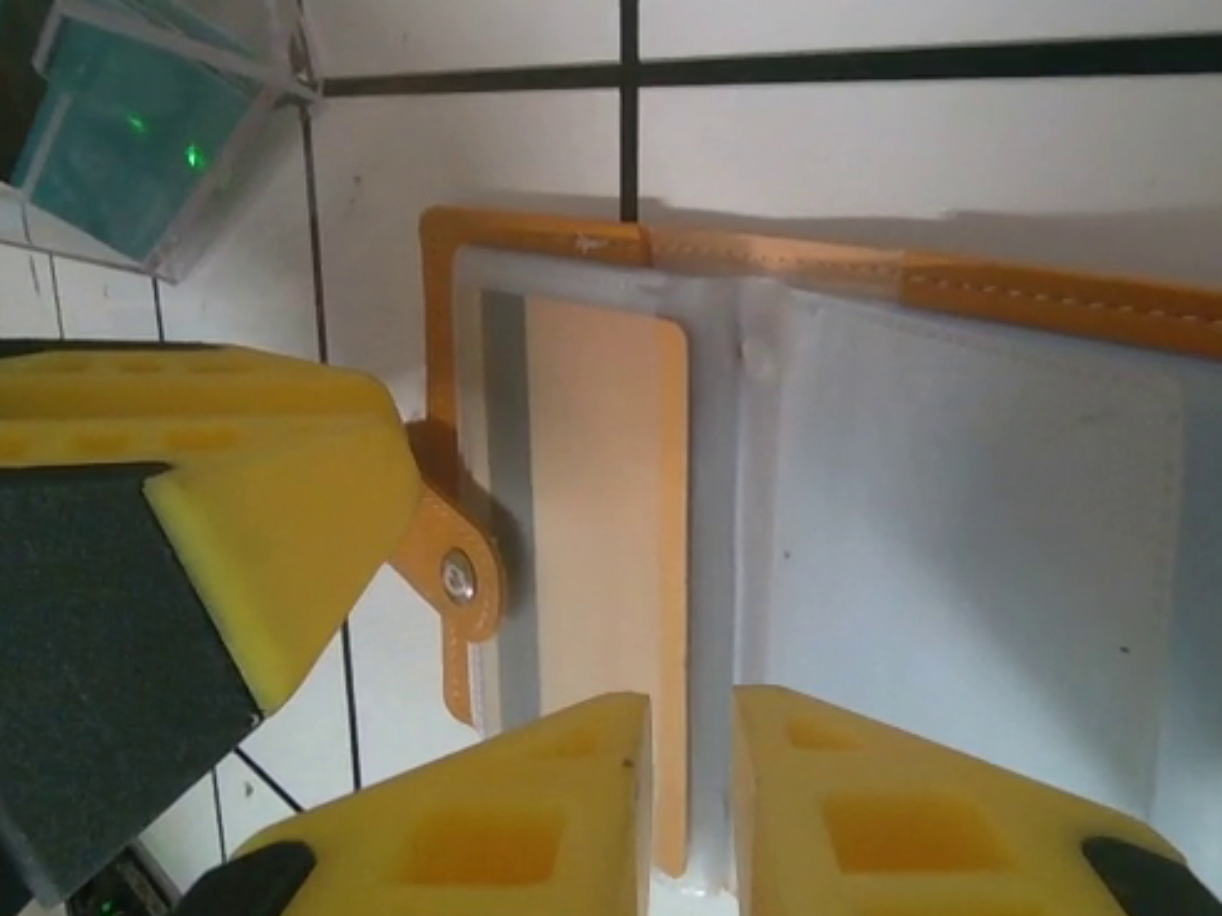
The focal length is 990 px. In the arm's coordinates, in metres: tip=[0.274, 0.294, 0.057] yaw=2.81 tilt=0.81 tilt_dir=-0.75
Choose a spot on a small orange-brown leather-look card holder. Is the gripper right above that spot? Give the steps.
Small orange-brown leather-look card holder: at (1111, 538)
Where the gripper would land: (888, 627)
Offset right in the image ≈ 0.025 m
Offset up in the image ≈ 0.017 m
Image right, in the arm's axes = (cos(yaw), sin(yaw)) = (cos(2.81), sin(2.81)) = (-0.946, 0.326)
Image up, in the arm's axes = (-sin(yaw), cos(yaw)) = (-0.326, -0.946)
Move = offset right × image right + offset up × image up = 0.025 × (-0.946, 0.326) + 0.017 × (-0.326, -0.946) = (-0.029, -0.008) m
Target = tip + move = (0.274, 0.294) + (-0.029, -0.008) = (0.245, 0.286) m
Distance to move = √((-0.029)² + (-0.008)²) = 0.030 m
Lined up (within 0.02 m)? 0.030 ≥ 0.02, so no
